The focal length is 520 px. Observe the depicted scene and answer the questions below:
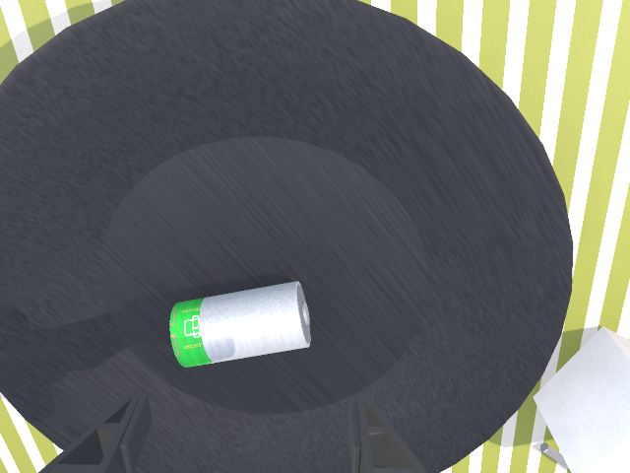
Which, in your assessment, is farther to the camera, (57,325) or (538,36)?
(57,325)

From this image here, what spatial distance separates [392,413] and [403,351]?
3.2 centimetres

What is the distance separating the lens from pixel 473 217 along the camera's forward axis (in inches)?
7.53

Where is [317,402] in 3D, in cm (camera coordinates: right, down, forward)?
(0.1, 7.8, 24.3)

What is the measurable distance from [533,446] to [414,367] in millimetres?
88

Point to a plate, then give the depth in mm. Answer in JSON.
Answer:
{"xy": [266, 193], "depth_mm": 195}

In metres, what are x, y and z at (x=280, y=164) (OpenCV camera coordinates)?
(-0.013, -0.026, 0.189)

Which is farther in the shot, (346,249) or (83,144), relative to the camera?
(346,249)

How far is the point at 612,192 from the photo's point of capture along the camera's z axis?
19.9 cm

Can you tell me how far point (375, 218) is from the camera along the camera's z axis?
0.654 ft

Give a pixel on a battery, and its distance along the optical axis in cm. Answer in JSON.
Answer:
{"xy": [240, 324], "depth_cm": 19.3}

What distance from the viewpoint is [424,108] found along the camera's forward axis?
0.169m

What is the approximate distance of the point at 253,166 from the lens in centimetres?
19.0

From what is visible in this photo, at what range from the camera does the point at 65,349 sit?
0.219 meters

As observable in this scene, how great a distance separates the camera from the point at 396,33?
153 mm

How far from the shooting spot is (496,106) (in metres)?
0.163

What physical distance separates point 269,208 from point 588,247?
12.9 cm

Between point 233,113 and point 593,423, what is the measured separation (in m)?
0.186
